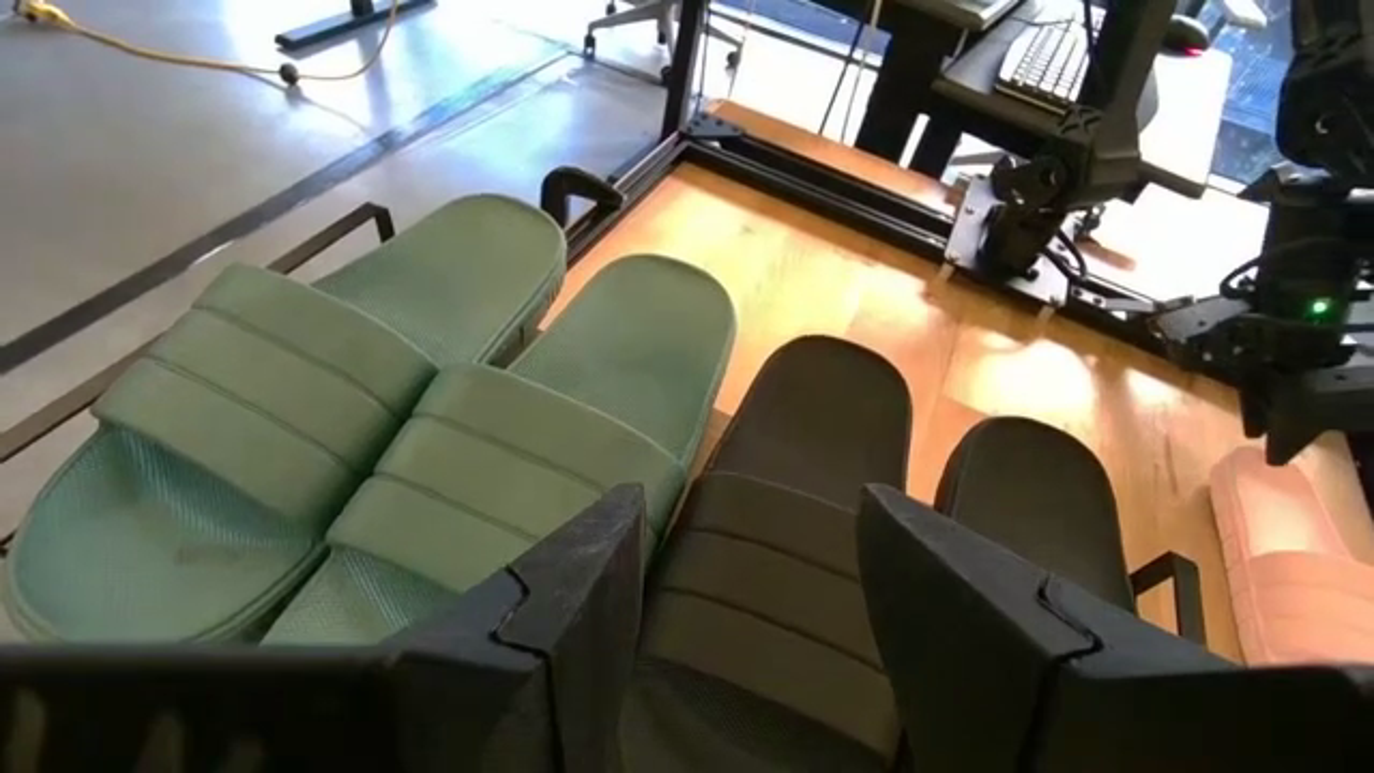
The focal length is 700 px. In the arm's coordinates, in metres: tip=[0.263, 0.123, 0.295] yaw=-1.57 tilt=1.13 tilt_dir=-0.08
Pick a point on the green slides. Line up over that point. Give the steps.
Green slides: pixel (368, 464)
Spot straight below the gripper: (660, 747)
Error right in the picture ≈ -0.095 m
Error up in the picture ≈ 0.069 m
Picture right, in the arm's axes = (cos(yaw), sin(yaw)) = (cos(-1.57), sin(-1.57)) = (0.001, -1.000)
Picture up, in the arm's axes = (-sin(yaw), cos(yaw)) = (1.000, 0.001)
Move = error right × picture right + error up × picture up = -0.095 × (0.001, -1.000) + 0.069 × (1.000, 0.001) = (0.069, 0.095) m
Goal = tip + move = (0.263, 0.123) + (0.069, 0.095) = (0.332, 0.218) m
Length of the move = √(0.069² + 0.095²) = 0.117 m
Lined up before the move (within 0.02 m)? 0.117 ≥ 0.02, so no
